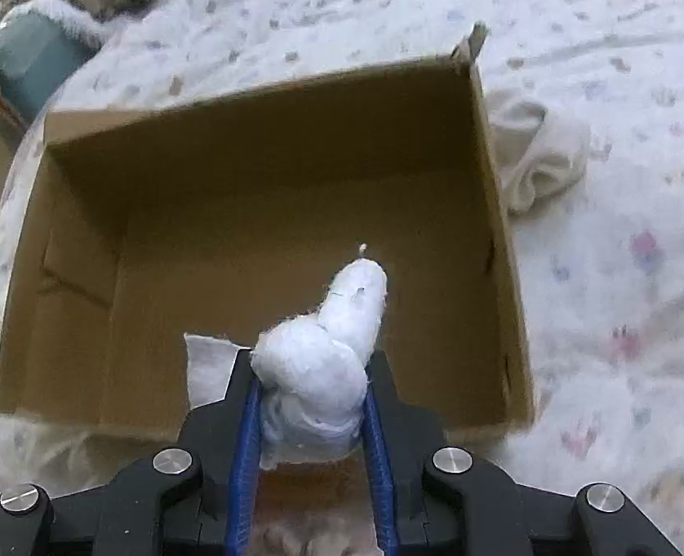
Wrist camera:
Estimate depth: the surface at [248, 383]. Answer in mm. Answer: 103
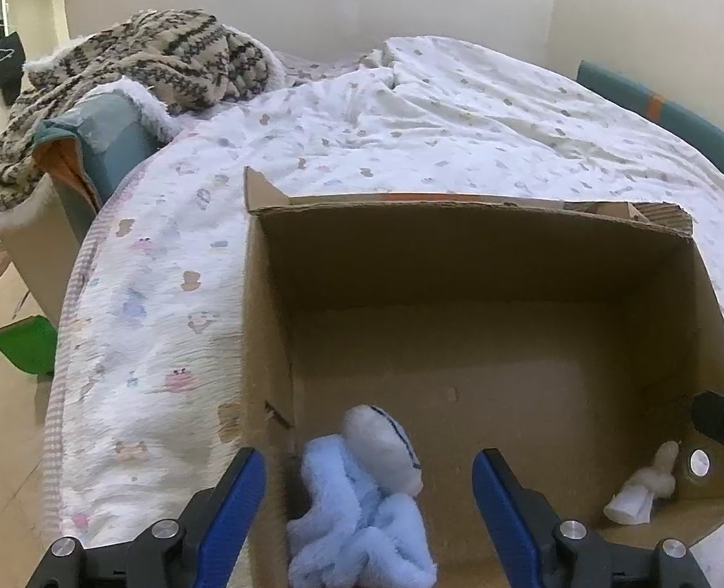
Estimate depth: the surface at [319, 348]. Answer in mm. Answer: 245
